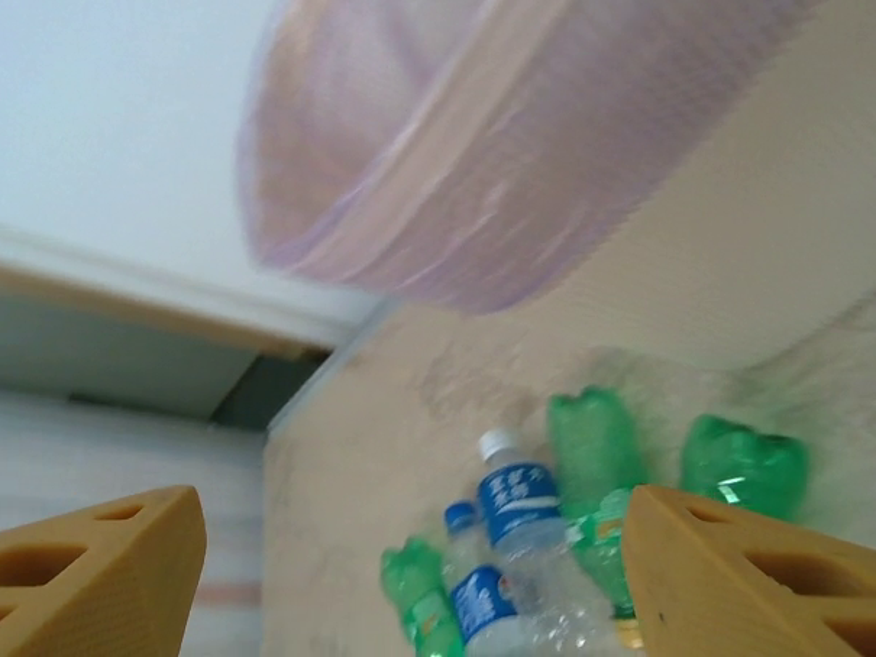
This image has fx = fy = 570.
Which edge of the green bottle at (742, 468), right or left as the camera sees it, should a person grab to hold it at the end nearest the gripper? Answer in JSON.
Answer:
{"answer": "left"}
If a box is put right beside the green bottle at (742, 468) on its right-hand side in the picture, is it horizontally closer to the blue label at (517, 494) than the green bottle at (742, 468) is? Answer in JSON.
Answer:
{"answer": "no"}
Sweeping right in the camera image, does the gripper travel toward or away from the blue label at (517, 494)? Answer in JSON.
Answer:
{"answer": "toward"}
